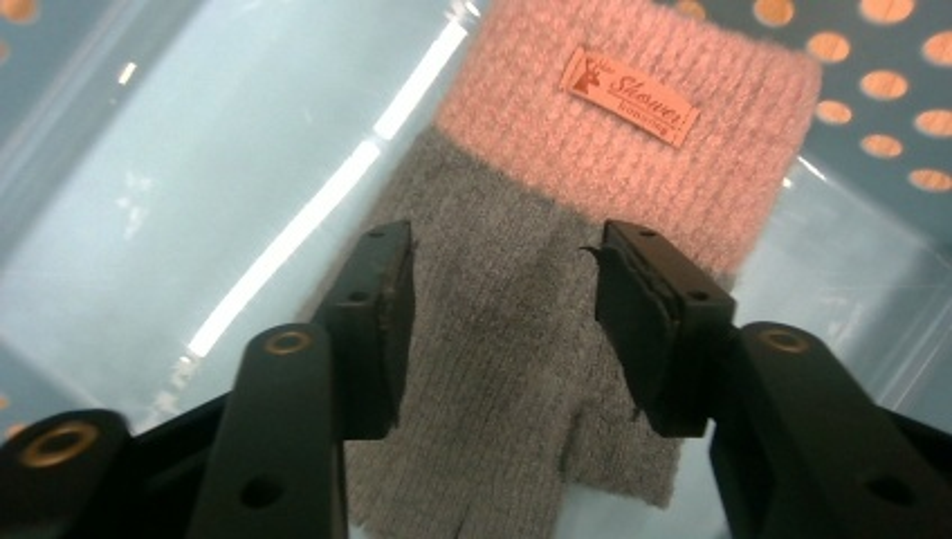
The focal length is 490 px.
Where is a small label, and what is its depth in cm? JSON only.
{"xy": [600, 79], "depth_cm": 14.1}
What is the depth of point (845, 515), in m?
0.047
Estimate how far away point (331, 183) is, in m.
0.147
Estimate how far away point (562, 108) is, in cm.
14.3
